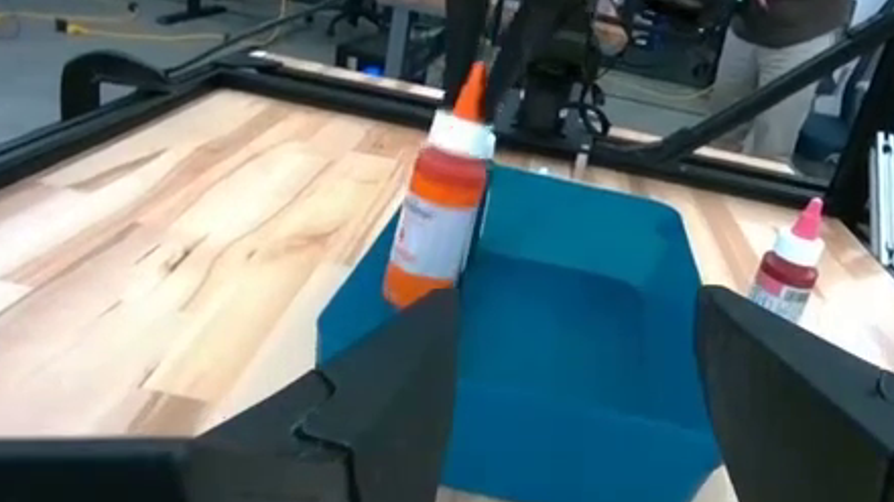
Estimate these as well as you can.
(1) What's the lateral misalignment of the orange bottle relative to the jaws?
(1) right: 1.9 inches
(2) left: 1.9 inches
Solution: 2
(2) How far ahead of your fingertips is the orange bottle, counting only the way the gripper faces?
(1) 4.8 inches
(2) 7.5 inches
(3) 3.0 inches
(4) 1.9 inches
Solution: 2
